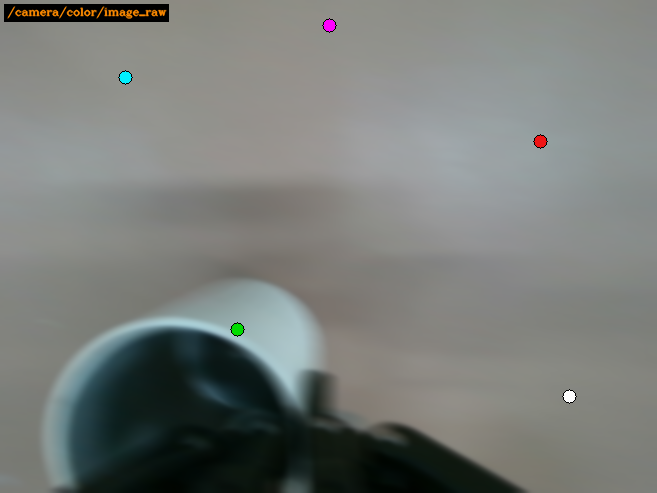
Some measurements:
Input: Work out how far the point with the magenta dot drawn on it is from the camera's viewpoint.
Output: 288 millimeters
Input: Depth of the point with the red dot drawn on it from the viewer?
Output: 289 millimeters
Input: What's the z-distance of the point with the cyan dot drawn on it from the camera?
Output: 306 millimeters
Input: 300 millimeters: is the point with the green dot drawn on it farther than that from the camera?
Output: no
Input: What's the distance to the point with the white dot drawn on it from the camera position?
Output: 320 millimeters
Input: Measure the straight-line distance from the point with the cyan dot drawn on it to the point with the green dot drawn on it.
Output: 265 millimeters
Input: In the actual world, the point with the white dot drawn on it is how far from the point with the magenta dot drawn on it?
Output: 346 millimeters
